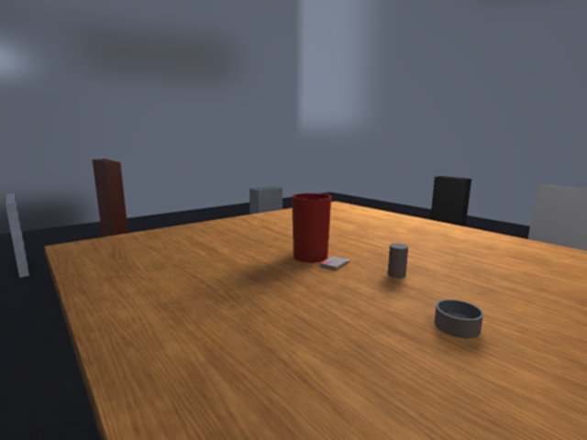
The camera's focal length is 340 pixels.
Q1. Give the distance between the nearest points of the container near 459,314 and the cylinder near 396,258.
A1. ~6 inches.

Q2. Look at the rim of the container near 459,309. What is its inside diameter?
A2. ~2 inches.

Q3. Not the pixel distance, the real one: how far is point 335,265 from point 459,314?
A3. ~10 inches.

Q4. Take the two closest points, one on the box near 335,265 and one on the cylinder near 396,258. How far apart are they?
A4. ~3 inches.

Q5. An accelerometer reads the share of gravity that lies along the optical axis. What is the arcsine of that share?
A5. ~13°.

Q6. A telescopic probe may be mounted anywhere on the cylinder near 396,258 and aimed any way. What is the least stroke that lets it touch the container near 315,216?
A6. ~5 inches.

